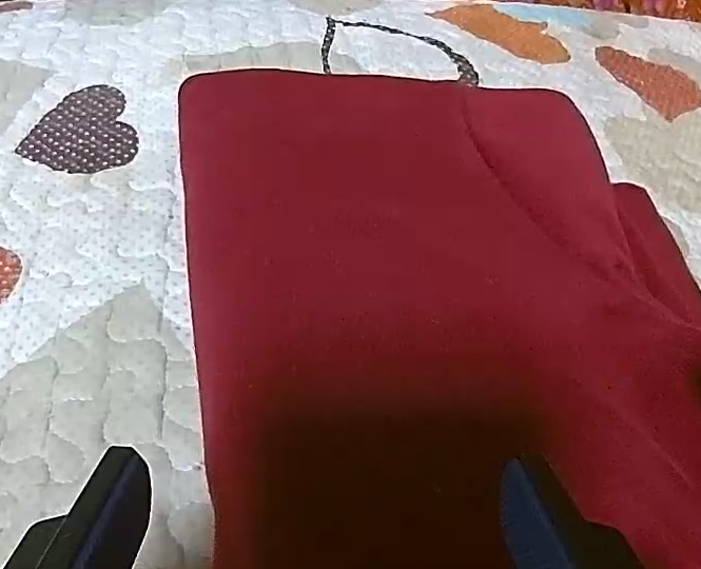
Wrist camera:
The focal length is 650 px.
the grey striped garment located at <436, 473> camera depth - grey striped garment not found
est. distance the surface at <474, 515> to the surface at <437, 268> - 8.1 centimeters
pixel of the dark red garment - <416, 377>
